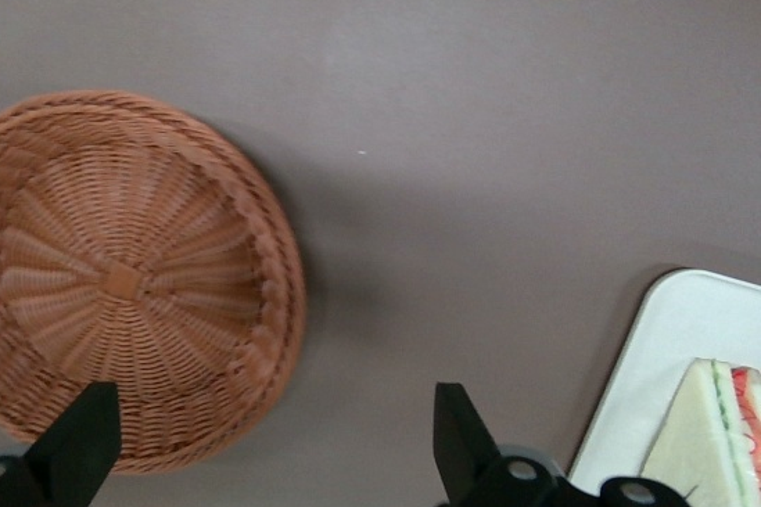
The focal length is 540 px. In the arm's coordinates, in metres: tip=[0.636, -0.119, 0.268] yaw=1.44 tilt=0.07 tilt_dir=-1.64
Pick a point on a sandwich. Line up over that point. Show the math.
Sandwich: at (713, 442)
Where the gripper would land: (327, 228)
Error right in the image ≈ 0.278 m
Error up in the image ≈ -0.150 m
Image right, in the arm's axes = (cos(yaw), sin(yaw)) = (cos(1.44), sin(1.44)) = (0.130, 0.991)
Image up, in the arm's axes = (-sin(yaw), cos(yaw)) = (-0.991, 0.130)
Move = error right · image right + error up · image up = 0.278 · (0.130, 0.991) + (-0.150) · (-0.991, 0.130) = (0.185, 0.256) m
New position = tip + move = (0.636, -0.119) + (0.185, 0.256) = (0.821, 0.137) m
Length of the move = √(0.185² + 0.256²) = 0.316 m
Lined up before moving (within 0.02 m)? 0.316 ≥ 0.02, so no
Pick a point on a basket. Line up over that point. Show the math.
Basket: at (111, 281)
Where the gripper would land: (327, 228)
Error right in the image ≈ -0.174 m
Error up in the image ≈ -0.041 m
Image right, in the arm's axes = (cos(yaw), sin(yaw)) = (cos(1.44), sin(1.44)) = (0.130, 0.991)
Image up, in the arm's axes = (-sin(yaw), cos(yaw)) = (-0.991, 0.130)
Move = error right · image right + error up · image up = -0.174 · (0.130, 0.991) + (-0.041) · (-0.991, 0.130) = (0.018, -0.178) m
New position = tip + move = (0.636, -0.119) + (0.018, -0.178) = (0.654, -0.297) m
Length of the move = √(0.018² + (-0.178)²) = 0.179 m
Lined up before moving (within 0.02 m)? 0.179 ≥ 0.02, so no
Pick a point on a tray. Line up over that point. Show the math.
Tray: at (671, 344)
Where the gripper would land: (327, 228)
Error right in the image ≈ 0.272 m
Error up in the image ≈ -0.095 m
Image right, in the arm's axes = (cos(yaw), sin(yaw)) = (cos(1.44), sin(1.44)) = (0.130, 0.991)
Image up, in the arm's axes = (-sin(yaw), cos(yaw)) = (-0.991, 0.130)
Move = error right · image right + error up · image up = 0.272 · (0.130, 0.991) + (-0.095) · (-0.991, 0.130) = (0.130, 0.257) m
New position = tip + move = (0.636, -0.119) + (0.130, 0.257) = (0.766, 0.138) m
Length of the move = √(0.130² + 0.257²) = 0.288 m
Lined up before moving (within 0.02 m)? 0.288 ≥ 0.02, so no
